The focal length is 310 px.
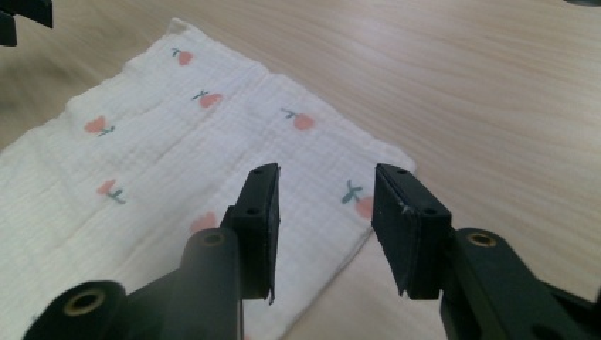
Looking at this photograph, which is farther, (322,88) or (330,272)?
(322,88)

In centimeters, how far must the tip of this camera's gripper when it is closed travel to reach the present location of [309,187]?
7.4

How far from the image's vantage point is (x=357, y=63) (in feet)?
0.791

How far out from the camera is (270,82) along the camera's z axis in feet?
0.799

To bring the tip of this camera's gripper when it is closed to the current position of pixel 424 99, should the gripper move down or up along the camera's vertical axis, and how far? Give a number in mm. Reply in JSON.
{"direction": "up", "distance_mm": 54}

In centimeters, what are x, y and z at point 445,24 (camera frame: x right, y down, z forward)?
(11.8, -11.8, 24.9)

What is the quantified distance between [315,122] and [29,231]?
0.207 metres

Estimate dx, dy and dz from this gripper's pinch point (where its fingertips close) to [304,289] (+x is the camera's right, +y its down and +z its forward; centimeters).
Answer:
(-0.7, 5.4, 4.3)

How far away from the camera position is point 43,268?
0.617ft

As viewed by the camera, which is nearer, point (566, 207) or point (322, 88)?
point (566, 207)

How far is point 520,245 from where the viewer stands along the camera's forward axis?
0.149 meters

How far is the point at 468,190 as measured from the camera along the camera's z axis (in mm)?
169

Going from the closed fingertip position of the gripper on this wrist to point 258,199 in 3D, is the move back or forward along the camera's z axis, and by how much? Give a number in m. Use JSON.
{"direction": "back", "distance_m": 0.032}

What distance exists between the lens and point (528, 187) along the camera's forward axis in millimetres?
164

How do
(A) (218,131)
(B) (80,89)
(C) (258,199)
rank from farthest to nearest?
(B) (80,89) > (A) (218,131) > (C) (258,199)

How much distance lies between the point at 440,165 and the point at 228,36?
225mm

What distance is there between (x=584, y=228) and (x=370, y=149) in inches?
4.39

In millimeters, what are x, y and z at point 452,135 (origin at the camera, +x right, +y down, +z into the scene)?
(94, -21, 190)

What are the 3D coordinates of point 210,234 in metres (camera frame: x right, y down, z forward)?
(-0.021, 0.015, 0.071)

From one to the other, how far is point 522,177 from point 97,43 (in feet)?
1.326

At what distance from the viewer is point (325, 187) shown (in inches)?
7.25

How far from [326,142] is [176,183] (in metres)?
0.104

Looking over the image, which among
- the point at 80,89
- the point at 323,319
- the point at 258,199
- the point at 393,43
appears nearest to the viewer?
the point at 258,199

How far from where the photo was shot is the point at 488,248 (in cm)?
6.5

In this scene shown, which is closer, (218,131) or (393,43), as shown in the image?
(218,131)

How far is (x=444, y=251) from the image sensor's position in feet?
0.239

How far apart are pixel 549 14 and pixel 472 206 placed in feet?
0.604
